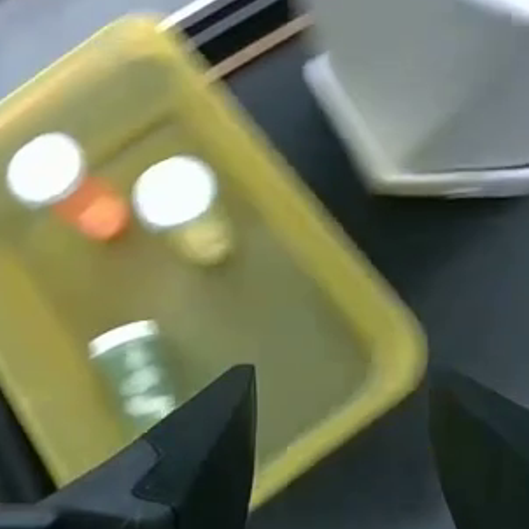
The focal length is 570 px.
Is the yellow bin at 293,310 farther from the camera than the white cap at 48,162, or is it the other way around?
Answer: the yellow bin
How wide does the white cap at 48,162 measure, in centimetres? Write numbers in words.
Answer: three centimetres
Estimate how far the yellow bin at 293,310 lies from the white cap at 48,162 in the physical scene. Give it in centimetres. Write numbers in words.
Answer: thirteen centimetres
